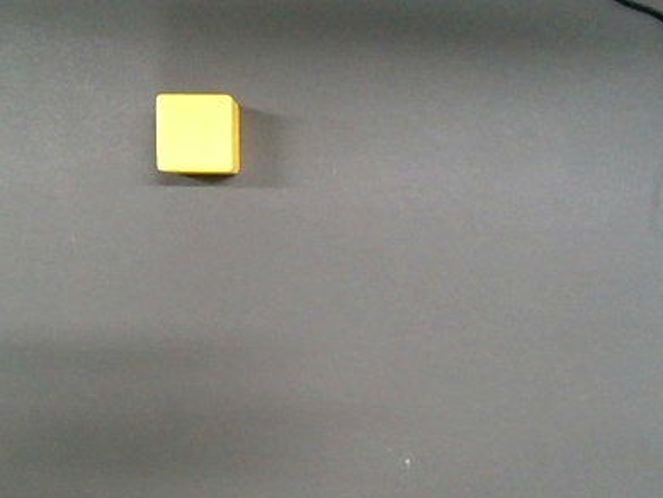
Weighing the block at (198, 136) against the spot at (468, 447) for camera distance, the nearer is the block at (198, 136).
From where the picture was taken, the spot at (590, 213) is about 501 millimeters away.
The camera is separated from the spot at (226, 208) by 490 millimeters.
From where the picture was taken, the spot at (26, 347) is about 493 millimeters away.
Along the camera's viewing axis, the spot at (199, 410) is 502 millimeters out.
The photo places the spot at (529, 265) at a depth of 502 millimeters.
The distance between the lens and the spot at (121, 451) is 503 millimeters.
